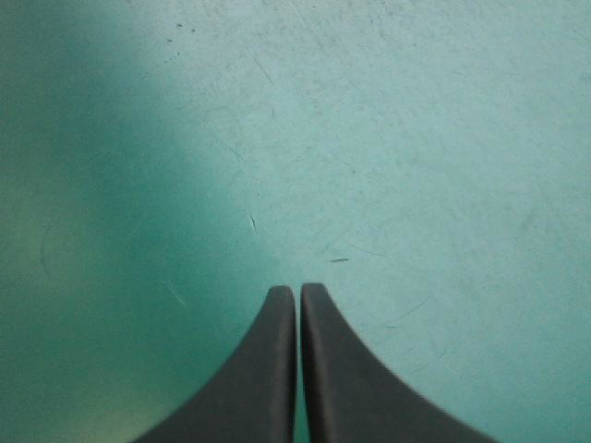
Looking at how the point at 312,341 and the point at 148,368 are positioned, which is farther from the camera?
the point at 148,368

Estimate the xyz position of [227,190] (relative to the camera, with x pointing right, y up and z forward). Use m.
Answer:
(-0.036, 0.005, 0.255)

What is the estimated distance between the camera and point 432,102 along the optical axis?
26.7cm

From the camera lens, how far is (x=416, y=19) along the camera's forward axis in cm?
28.9

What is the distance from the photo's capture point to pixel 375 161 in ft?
0.840

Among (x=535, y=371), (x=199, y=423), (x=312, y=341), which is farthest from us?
(x=535, y=371)

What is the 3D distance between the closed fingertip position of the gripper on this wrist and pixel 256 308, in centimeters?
11.5

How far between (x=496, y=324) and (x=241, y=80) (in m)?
0.195

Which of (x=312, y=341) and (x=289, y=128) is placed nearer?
(x=312, y=341)

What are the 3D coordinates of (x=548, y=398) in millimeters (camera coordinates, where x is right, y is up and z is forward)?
(117, -91, 210)

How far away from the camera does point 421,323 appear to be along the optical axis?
0.737 ft

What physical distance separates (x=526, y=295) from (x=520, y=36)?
0.520 feet

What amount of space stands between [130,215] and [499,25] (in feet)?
0.814

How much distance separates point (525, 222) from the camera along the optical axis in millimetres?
240

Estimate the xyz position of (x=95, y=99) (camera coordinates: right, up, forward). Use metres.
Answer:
(-0.120, 0.061, 0.282)

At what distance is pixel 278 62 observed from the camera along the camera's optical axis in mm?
284

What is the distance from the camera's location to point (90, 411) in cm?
21.8

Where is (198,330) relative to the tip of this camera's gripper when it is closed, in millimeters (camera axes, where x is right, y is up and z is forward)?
(-48, -34, 109)

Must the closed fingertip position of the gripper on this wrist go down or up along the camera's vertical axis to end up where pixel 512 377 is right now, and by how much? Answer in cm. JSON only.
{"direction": "down", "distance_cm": 5.2}

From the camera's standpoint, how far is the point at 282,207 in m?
0.250

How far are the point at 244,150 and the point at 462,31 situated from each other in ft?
0.506

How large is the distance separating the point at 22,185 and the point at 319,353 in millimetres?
241

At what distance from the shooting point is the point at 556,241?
0.775 ft

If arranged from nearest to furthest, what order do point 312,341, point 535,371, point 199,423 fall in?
point 199,423 → point 312,341 → point 535,371

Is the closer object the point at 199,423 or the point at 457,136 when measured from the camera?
the point at 199,423

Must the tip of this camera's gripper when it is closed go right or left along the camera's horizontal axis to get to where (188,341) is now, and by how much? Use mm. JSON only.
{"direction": "left", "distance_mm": 53}

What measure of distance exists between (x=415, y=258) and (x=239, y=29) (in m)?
0.180
